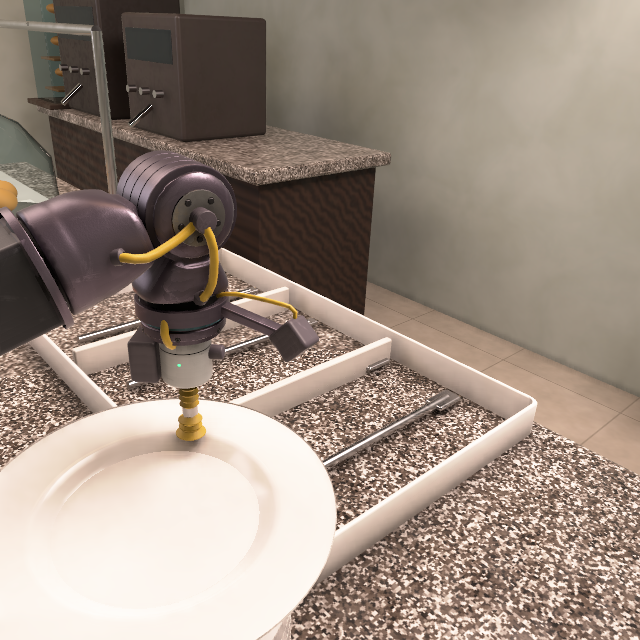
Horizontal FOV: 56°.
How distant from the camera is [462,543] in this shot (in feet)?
2.594

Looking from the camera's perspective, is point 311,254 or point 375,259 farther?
point 375,259

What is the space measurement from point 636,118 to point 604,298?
79.2 centimetres

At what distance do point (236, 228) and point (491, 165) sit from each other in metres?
1.345

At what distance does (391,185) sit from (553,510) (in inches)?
115.78

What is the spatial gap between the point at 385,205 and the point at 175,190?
3.376 m

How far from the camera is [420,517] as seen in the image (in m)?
0.830

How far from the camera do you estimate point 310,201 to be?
8.850 feet

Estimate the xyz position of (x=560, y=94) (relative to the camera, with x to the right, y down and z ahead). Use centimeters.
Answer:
(107.5, -100.8, 270.8)

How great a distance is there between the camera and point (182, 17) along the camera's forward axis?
2660 millimetres

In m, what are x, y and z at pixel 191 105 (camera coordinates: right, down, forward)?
(-0.600, -1.002, 2.832)

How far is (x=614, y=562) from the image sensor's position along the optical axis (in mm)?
772

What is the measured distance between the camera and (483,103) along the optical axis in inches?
118.24

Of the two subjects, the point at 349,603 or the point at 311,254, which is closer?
the point at 349,603

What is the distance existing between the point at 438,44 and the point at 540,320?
150.5cm

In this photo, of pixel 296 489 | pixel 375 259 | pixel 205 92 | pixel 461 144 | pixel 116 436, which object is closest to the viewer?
pixel 296 489

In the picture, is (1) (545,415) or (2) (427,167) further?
(2) (427,167)

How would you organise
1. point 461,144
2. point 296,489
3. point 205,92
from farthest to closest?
point 461,144 → point 205,92 → point 296,489

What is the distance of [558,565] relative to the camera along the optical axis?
0.764m

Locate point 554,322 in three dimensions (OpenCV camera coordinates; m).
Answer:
(1.171, 0.012, 3.027)

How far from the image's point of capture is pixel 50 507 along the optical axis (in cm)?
44.3

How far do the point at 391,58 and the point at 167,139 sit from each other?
133.2cm

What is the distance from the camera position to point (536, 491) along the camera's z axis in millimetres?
887
